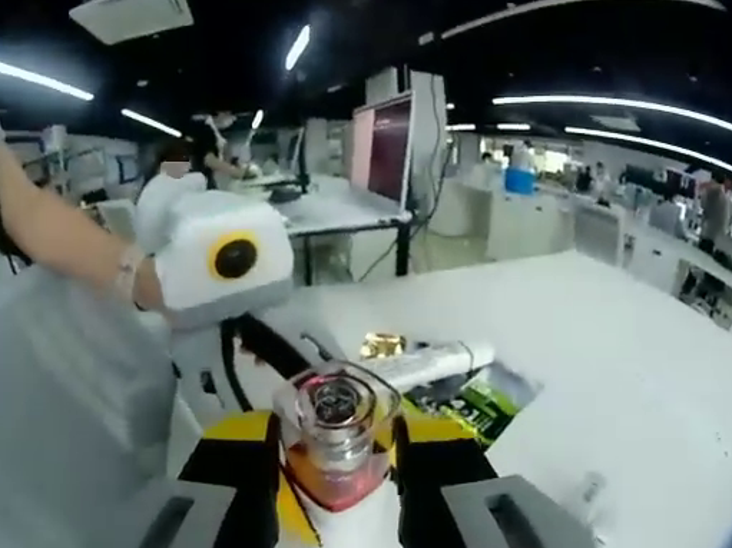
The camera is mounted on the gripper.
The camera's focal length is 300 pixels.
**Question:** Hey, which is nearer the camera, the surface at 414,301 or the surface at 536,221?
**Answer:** The surface at 414,301.

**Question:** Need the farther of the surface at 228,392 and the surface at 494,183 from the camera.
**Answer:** The surface at 494,183.

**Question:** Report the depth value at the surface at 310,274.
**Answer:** About 1.821m.

